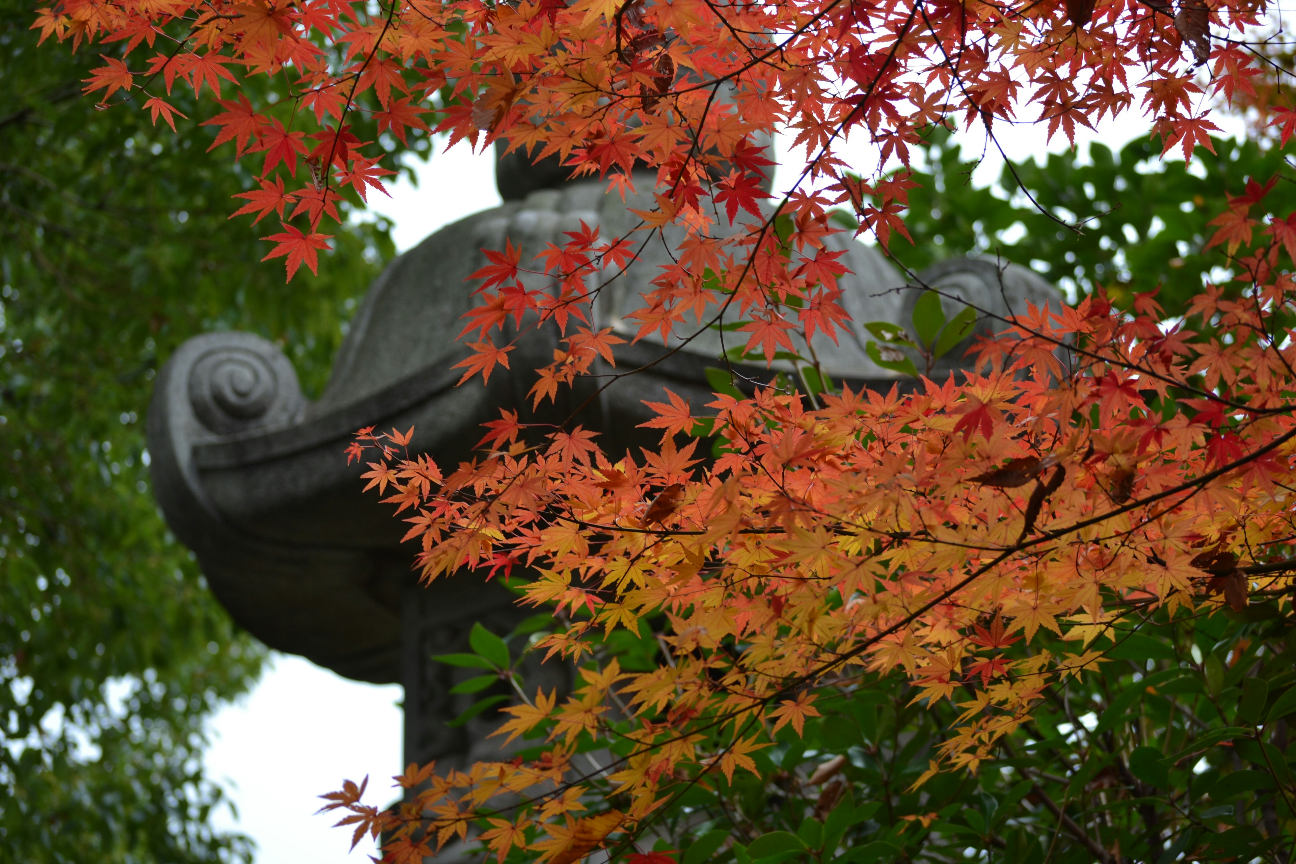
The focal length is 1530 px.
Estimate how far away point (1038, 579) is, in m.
0.967
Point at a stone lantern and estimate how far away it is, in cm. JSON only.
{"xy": [401, 377], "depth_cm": 154.5}
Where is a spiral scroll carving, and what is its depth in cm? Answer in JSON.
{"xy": [241, 389], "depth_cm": 157.2}
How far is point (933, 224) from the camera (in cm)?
210.8
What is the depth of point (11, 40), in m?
1.989
